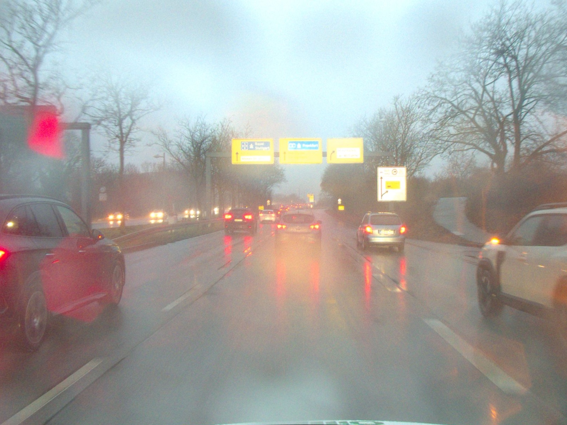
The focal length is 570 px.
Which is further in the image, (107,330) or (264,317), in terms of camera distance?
(264,317)

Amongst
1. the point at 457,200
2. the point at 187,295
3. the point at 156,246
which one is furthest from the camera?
the point at 457,200

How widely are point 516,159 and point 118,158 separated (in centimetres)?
2316

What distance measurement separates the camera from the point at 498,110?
30.2 meters

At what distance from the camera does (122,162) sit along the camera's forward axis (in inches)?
1330

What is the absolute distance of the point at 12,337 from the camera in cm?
565

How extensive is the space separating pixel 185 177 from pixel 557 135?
2802 centimetres

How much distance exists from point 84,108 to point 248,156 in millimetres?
23578

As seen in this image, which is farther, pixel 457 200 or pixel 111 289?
pixel 457 200

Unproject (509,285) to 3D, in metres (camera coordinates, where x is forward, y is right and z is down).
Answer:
(7.77, 3.12, 0.96)

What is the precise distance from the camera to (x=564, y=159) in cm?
2904

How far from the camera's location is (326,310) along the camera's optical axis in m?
47.2

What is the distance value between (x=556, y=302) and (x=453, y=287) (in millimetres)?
41135

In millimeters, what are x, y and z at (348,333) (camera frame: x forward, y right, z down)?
(46885, 5368, 9517)

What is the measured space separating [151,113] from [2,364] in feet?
99.7

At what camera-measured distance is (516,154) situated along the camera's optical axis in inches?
1270

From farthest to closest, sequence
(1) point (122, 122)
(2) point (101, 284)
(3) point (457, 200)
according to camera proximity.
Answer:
(3) point (457, 200), (1) point (122, 122), (2) point (101, 284)

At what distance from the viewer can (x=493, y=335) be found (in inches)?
286

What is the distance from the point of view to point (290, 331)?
46870 mm

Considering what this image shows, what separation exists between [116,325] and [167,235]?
25047 millimetres

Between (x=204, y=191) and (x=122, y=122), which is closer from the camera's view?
(x=122, y=122)

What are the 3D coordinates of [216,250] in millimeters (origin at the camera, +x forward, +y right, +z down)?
(47408, -5481, 3010)

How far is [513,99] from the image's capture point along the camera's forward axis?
1019 inches
